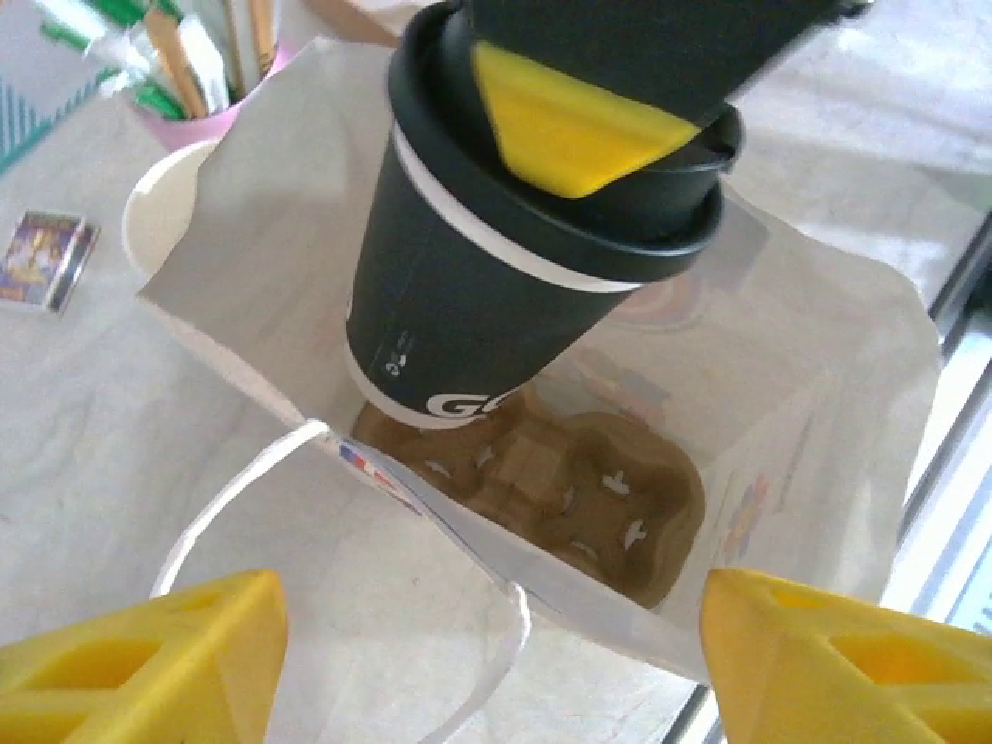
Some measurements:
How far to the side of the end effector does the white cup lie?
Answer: 17.2cm to the left.
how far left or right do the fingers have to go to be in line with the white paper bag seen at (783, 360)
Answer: 11.1cm to the right.
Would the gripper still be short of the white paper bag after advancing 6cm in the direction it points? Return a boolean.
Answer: True
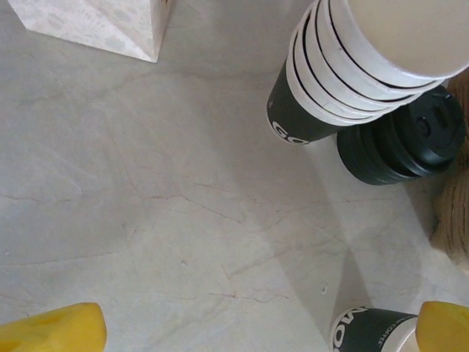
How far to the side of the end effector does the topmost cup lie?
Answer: 7.8cm to the right.
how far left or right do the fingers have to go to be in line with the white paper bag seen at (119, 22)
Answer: 11.0cm to the left.
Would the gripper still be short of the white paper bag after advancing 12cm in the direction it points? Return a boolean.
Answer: True
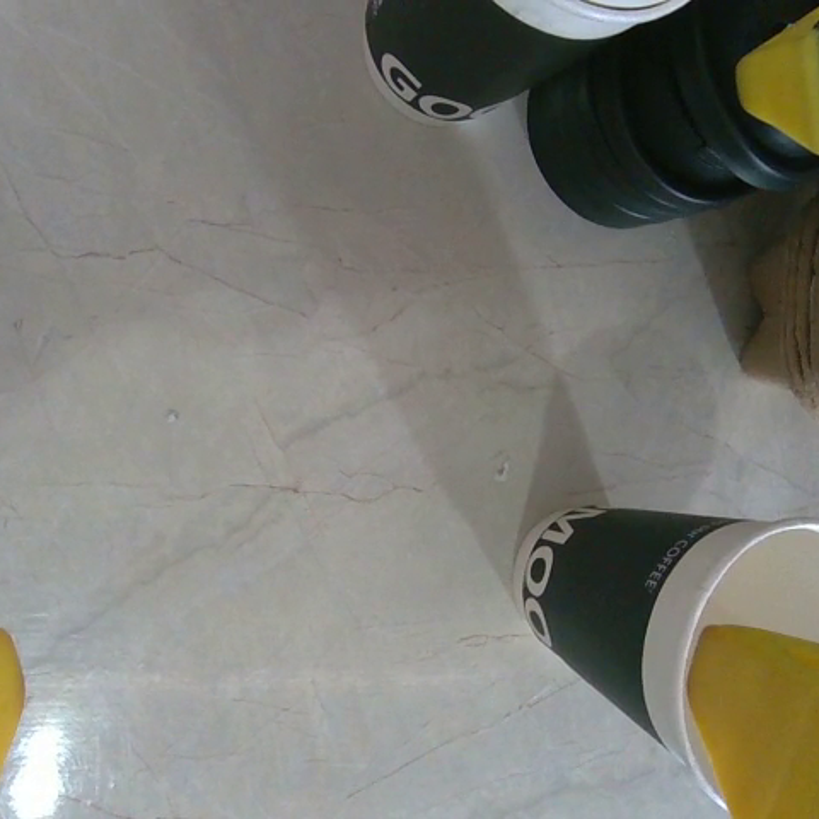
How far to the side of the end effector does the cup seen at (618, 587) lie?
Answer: 8.6cm to the right.
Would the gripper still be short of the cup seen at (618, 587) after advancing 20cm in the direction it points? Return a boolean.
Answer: False
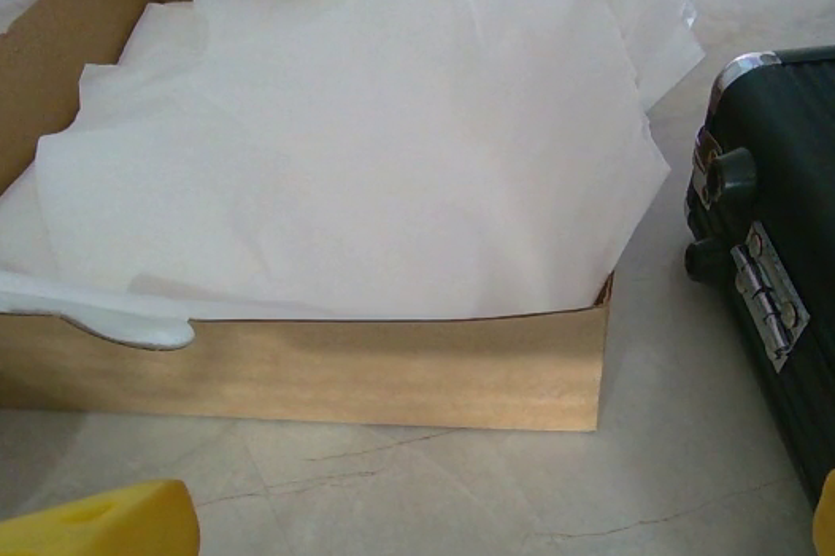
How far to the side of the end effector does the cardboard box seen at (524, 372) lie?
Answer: 0.5cm to the right.
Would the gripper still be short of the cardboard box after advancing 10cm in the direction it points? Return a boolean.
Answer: False
